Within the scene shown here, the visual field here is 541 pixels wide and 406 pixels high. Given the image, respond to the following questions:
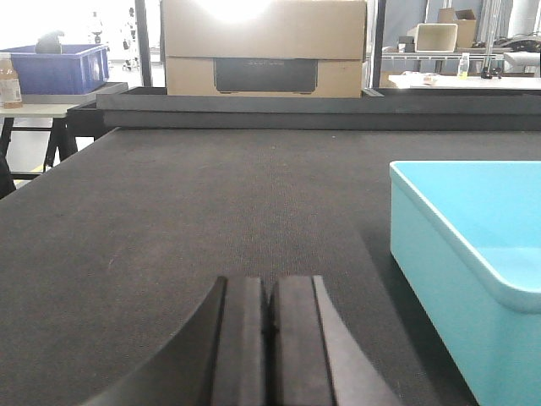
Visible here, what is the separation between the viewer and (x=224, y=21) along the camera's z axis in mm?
939

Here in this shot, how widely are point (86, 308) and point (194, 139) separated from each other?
58.7 cm

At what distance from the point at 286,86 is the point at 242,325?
947 millimetres

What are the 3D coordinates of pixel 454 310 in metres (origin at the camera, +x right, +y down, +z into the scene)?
(0.138, 0.089, 0.300)

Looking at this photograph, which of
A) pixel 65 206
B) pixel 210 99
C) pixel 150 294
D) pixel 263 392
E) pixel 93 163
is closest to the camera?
pixel 263 392

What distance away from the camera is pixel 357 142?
2.908 feet

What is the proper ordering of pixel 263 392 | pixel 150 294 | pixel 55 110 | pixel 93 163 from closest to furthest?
pixel 263 392 < pixel 150 294 < pixel 93 163 < pixel 55 110

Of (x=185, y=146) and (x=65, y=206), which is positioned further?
(x=185, y=146)

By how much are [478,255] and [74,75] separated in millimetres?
1480

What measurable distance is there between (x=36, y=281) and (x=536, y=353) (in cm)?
40.9

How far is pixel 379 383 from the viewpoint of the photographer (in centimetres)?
7.2

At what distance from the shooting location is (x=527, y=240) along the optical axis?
46.3 centimetres

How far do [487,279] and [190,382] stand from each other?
226 mm

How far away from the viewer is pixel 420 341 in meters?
0.327

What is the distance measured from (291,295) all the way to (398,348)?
264 mm

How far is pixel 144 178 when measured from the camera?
68.1 centimetres

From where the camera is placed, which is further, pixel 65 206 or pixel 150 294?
pixel 65 206

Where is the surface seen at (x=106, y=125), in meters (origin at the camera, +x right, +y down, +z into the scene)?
(-0.363, -0.142, 0.992)

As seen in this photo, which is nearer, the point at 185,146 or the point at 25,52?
the point at 185,146

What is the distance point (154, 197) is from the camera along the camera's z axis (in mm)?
605

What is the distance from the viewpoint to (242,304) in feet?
0.302

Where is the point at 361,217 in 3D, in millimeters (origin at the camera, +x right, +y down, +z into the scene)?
(129, 42, 536)

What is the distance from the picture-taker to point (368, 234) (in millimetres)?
492
